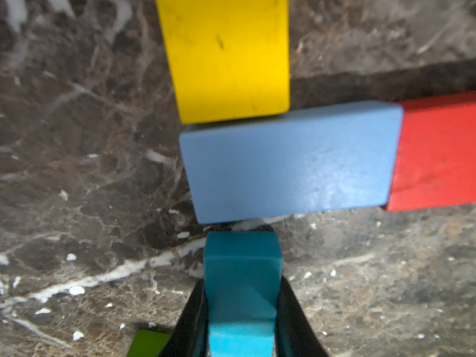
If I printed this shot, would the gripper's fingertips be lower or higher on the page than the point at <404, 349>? higher
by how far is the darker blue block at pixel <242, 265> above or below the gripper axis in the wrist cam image up by 26 millimetres
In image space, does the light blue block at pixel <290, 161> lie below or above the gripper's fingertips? above
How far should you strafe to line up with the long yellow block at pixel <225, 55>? left by 3 millimetres
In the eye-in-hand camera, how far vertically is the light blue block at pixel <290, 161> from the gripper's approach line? up by 66 millimetres
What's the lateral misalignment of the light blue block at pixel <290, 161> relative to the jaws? right by 15 millimetres
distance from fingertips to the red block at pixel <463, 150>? 93 millimetres
